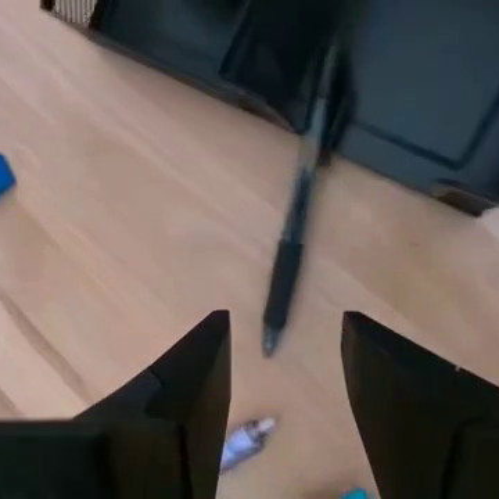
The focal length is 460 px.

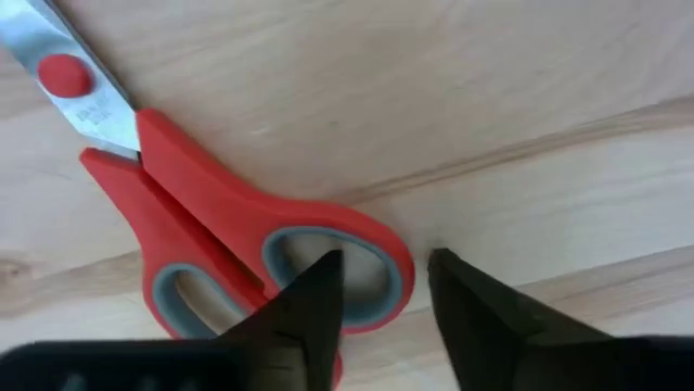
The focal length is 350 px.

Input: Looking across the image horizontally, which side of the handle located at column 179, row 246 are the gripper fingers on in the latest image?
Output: right
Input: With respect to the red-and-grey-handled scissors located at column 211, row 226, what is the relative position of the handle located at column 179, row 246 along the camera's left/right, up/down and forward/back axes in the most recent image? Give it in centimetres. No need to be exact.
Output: left by 1, then down by 1, then forward by 0
